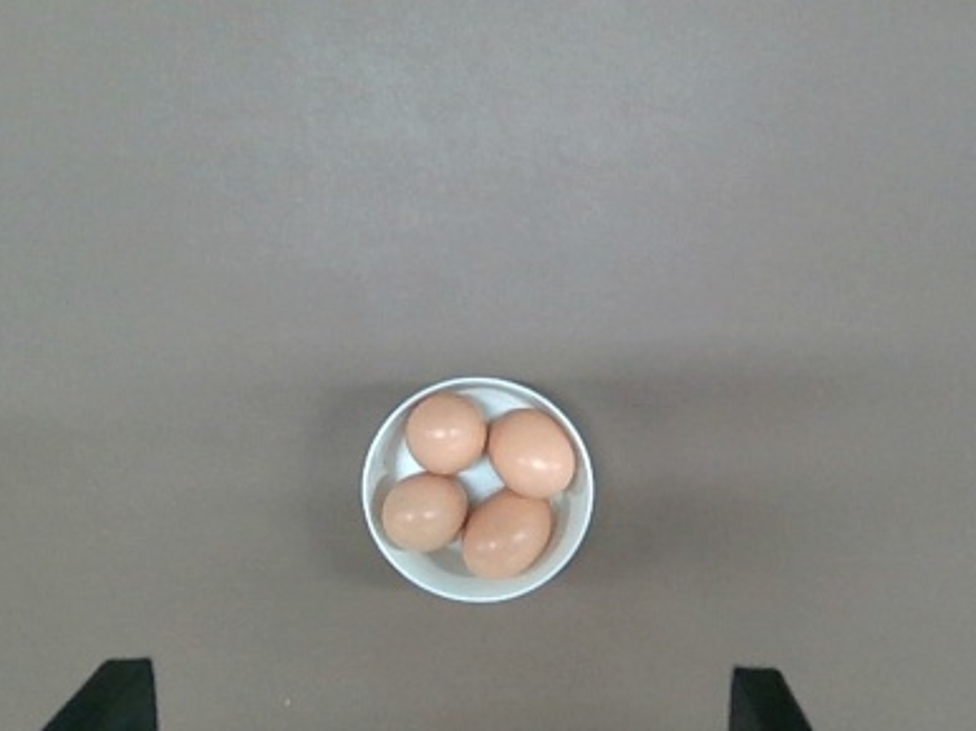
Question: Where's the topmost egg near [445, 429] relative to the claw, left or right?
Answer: It's left for the topmost egg near [445, 429].

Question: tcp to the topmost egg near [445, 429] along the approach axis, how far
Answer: 32.9 cm from the fingertips.

